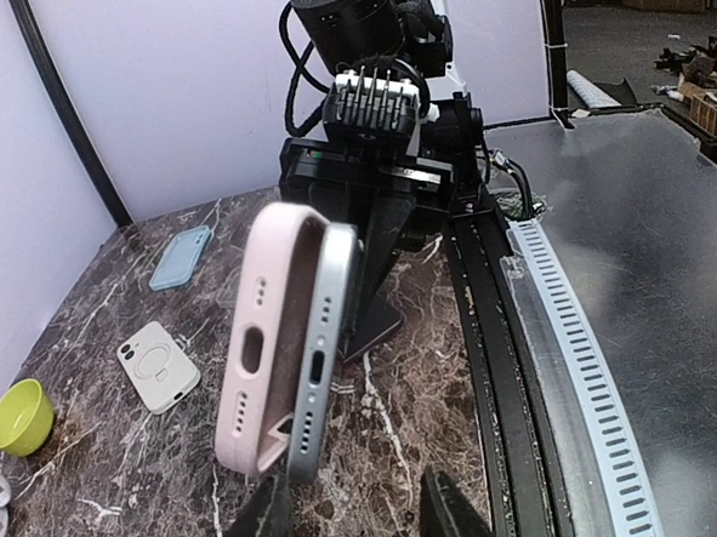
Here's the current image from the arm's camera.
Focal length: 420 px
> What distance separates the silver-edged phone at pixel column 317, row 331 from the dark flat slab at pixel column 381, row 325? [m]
0.336m.
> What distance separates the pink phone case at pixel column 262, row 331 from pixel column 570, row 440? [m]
0.295m.
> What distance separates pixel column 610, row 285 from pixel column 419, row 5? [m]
0.336m.
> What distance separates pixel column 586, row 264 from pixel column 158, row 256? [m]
0.672m.
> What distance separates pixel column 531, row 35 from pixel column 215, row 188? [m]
0.733m.
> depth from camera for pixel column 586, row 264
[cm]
42.5cm.
